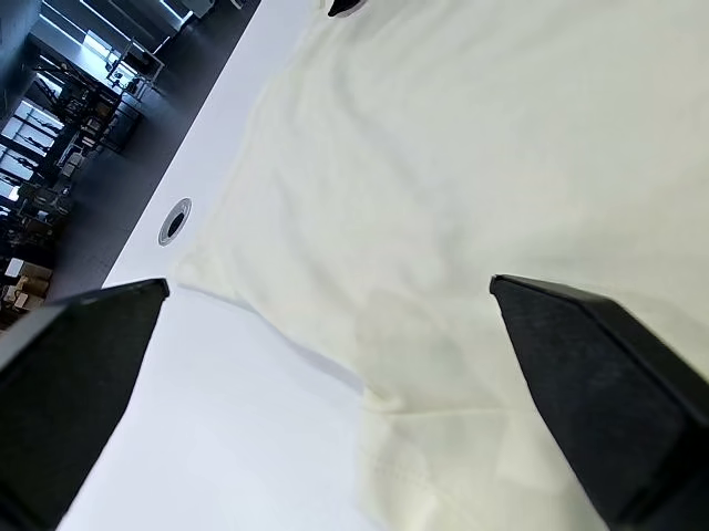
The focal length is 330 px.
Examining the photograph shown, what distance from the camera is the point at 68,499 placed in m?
0.06

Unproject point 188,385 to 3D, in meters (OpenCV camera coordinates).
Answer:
(-0.133, 0.086, 0.273)

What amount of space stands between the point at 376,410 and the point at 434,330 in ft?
0.16

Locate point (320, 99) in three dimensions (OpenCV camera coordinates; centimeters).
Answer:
(-3.0, -17.2, 32.1)

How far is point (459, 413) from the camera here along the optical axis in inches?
5.67

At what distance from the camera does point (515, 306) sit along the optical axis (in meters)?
0.09

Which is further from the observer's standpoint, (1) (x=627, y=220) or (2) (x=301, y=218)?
(2) (x=301, y=218)

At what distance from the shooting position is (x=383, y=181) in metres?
0.22

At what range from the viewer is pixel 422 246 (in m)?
0.18

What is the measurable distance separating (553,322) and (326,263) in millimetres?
170

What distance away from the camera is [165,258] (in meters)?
0.41

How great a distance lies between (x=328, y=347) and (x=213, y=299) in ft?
0.51

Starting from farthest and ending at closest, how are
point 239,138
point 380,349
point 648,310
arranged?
point 239,138, point 380,349, point 648,310

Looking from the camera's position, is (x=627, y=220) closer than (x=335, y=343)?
Yes

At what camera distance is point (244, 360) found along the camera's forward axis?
24.4 centimetres

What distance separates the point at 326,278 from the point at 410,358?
86 millimetres

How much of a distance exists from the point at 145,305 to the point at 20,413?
42 mm

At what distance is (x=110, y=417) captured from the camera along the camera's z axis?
0.248 feet

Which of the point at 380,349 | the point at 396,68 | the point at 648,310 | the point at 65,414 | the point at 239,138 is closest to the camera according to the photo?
the point at 65,414

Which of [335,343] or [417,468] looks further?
[335,343]

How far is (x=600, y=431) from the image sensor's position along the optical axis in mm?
60

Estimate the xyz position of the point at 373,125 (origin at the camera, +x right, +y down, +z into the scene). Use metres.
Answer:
(0.016, -0.116, 0.253)
